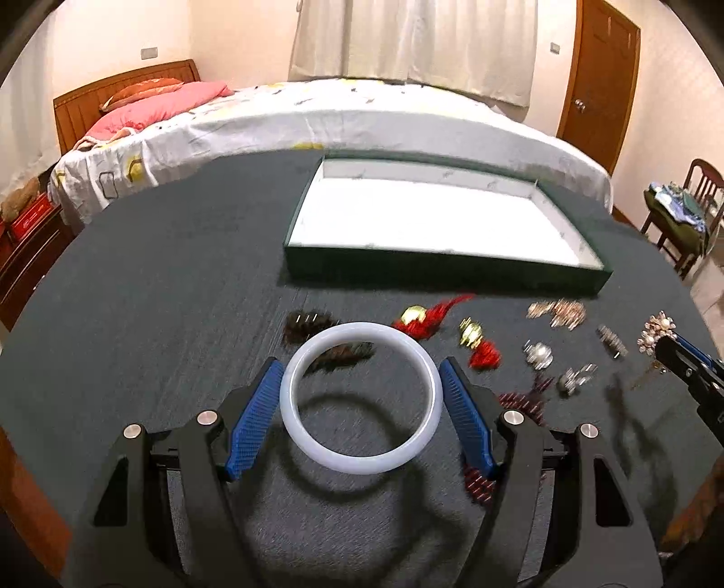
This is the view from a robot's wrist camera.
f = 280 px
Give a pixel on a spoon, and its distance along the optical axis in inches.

I can't answer that: there isn't a spoon in the photo.

